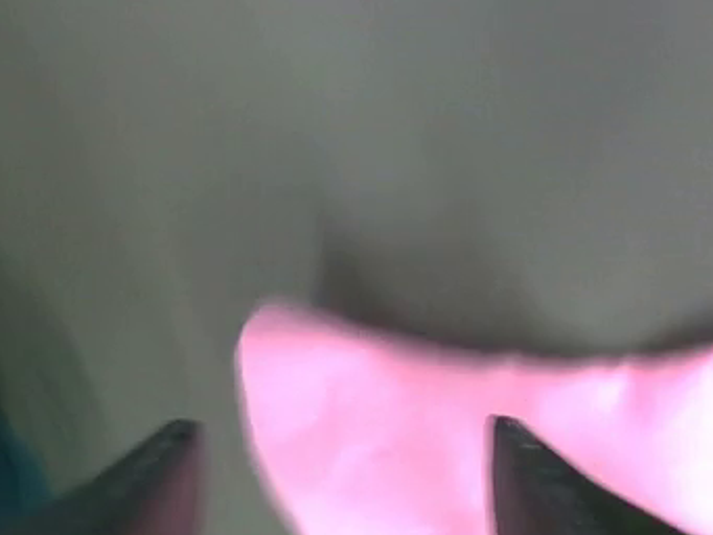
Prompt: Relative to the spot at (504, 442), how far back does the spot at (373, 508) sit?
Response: Roughly 0.094 metres.

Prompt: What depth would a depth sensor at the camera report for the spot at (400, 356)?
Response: Roughly 0.222 metres.

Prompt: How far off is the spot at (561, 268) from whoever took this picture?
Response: Roughly 0.226 metres.

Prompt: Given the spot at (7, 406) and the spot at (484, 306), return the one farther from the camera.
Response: The spot at (7, 406).

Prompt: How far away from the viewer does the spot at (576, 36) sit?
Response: Roughly 0.218 metres.

